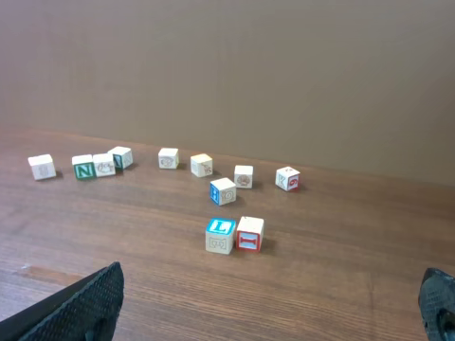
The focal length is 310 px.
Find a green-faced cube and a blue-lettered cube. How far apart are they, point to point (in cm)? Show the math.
Green-faced cube: at (83, 169), depth ≈ 51.0 cm
Blue-lettered cube: at (223, 188), depth ≈ 46.6 cm
Gap in the image plane ≈ 24.2 cm
Depth gap = 51.0 − 46.6 = 4.4 cm
Distance = √(gap in the image plane² + depth gap²) = √(24.2² + 4.4²) = 24.6 cm
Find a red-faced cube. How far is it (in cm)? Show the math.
Pixel: (250, 227)
Edge pixels: (247, 250), (252, 217)
Size in pixels = √((252 − 247)² + (250 − 217)²) = 33 px
Real size ≈ 4.1 cm
Distance = focal length × real size ÷ size in pixels = 310 × 4.1 ÷ 33 = 38.5 cm
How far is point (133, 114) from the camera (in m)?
0.65
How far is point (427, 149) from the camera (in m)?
0.58
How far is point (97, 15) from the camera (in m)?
0.58
